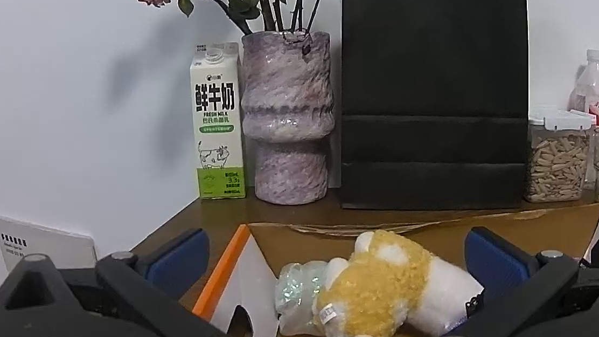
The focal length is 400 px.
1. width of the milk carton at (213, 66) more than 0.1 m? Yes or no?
No
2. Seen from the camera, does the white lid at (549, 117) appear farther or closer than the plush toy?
Farther
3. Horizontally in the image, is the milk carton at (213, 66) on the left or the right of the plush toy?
Left
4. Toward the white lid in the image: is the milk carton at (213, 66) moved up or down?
Down
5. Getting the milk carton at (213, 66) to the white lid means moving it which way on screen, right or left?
Right
